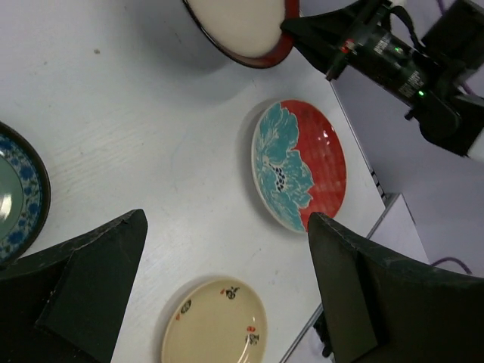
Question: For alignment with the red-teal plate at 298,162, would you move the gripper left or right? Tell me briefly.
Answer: Should be right.

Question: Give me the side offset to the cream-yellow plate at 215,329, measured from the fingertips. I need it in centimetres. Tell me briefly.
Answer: Maybe 2.1 centimeters left.

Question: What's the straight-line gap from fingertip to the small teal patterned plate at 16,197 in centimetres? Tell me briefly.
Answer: About 23.3 centimeters from the small teal patterned plate at 16,197.

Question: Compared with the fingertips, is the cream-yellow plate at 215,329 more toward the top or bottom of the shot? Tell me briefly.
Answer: The cream-yellow plate at 215,329 is closer to the bottom edge than the fingertips.

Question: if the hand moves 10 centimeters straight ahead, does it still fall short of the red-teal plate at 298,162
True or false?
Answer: true

